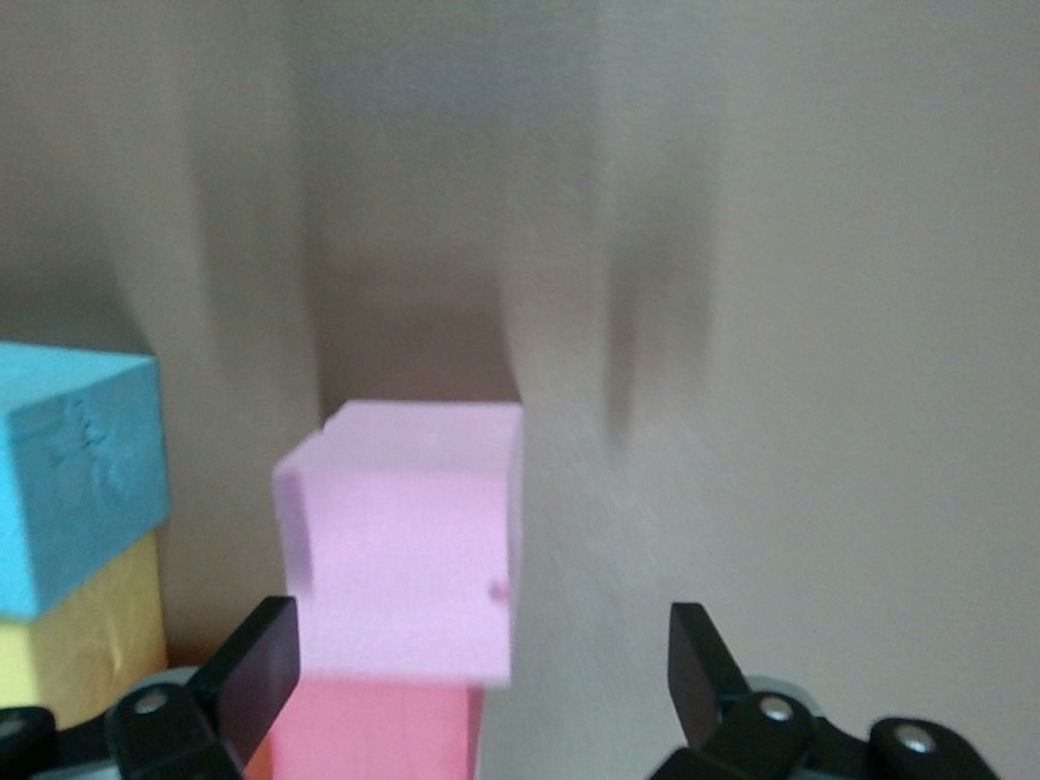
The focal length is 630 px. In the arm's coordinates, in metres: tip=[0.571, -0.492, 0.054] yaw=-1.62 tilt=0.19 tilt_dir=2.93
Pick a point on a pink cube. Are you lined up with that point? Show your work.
Pink cube: pixel (407, 537)
Where the gripper would land: (485, 634)
Gap right in the picture ≈ -0.019 m
Gap up in the picture ≈ 0.030 m
Picture right, in the arm's axes = (cos(yaw), sin(yaw)) = (cos(-1.62), sin(-1.62)) = (-0.049, -0.999)
Picture up, in the arm's axes = (-sin(yaw), cos(yaw)) = (0.999, -0.049)
Move = gap right * picture right + gap up * picture up = -0.019 * (-0.049, -0.999) + 0.030 * (0.999, -0.049) = (0.031, 0.018) m
Goal = tip + move = (0.571, -0.492) + (0.031, 0.018) = (0.602, -0.474) m
Length of the move = sqrt(0.031^2 + 0.018^2) = 0.036 m
Lined up (within 0.02 m)? 0.036 >= 0.02, so no
